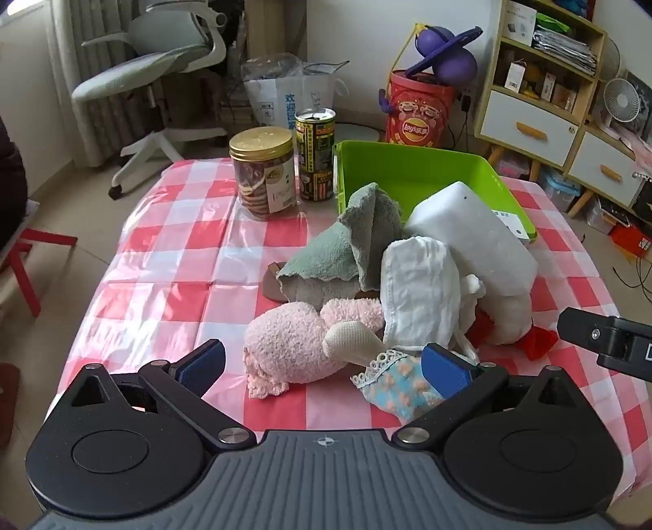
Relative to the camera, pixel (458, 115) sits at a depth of 1068 millimeters.
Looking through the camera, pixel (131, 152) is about 1108 millimeters away.
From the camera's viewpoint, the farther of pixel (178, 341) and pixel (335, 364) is pixel (178, 341).
